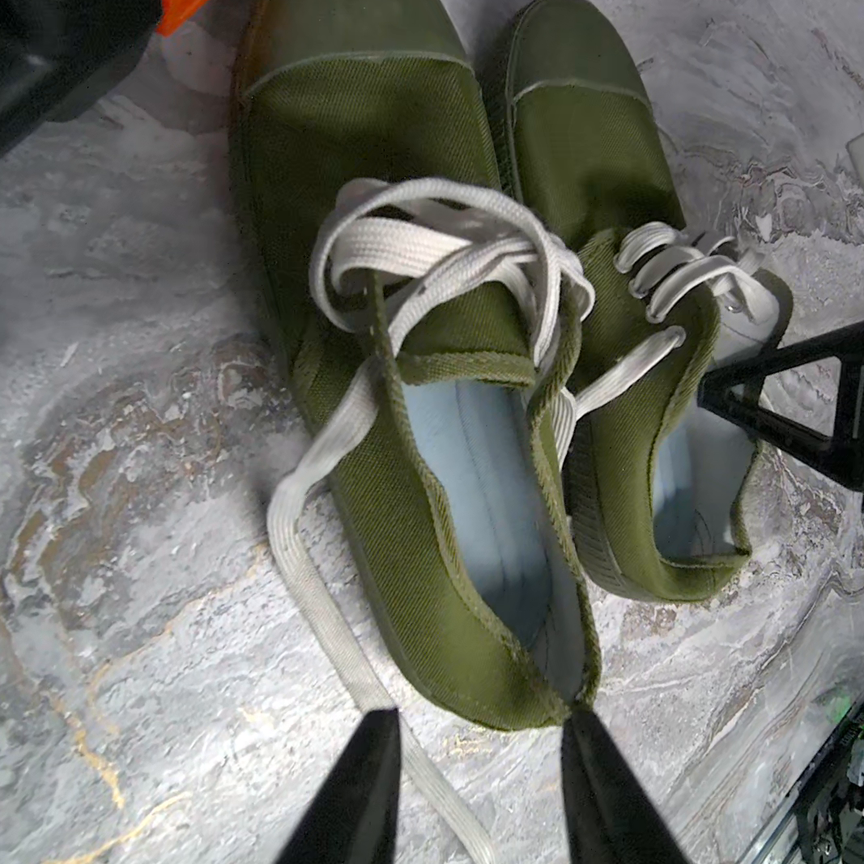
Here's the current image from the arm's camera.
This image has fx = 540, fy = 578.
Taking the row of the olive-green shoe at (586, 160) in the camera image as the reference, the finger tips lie below it.
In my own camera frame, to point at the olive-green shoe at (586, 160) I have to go up.
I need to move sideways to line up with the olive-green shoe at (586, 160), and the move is 42 mm right.
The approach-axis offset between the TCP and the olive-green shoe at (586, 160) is 188 mm.
